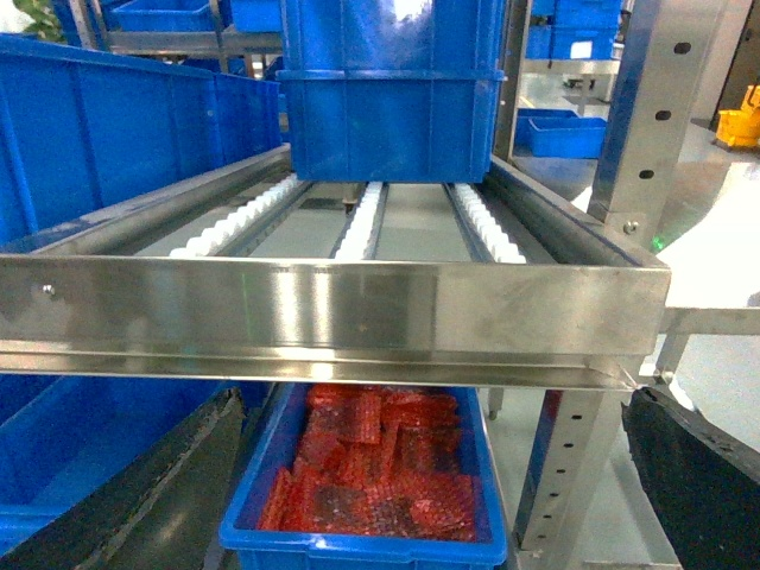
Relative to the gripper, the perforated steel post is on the right.
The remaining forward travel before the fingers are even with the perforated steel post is 339 mm.
